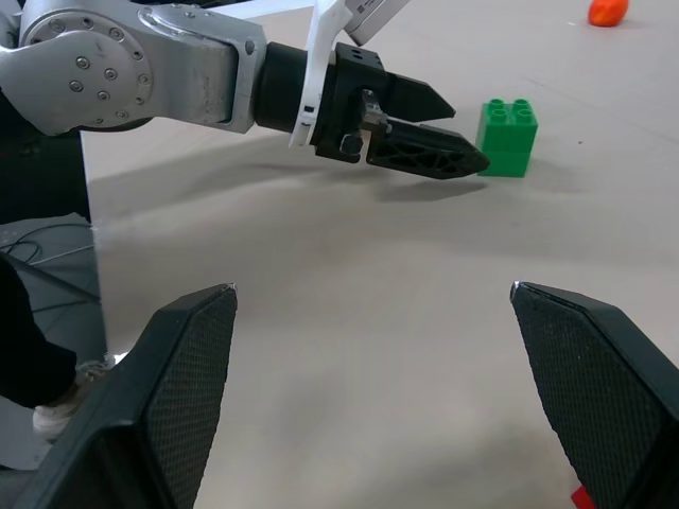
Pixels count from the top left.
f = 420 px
**Question:** How far from the camera would you say the spot at (215, 398) is? A rough figure will do.
**Answer:** ~0.08m.

**Question:** How far does the camera sit from the spot at (196, 476)? A rough figure will do.
**Answer:** ~0.07m.

**Question:** How far does the camera sit from the green cube at pixel (507, 139)? A rough figure will do.
**Answer:** ~0.26m.

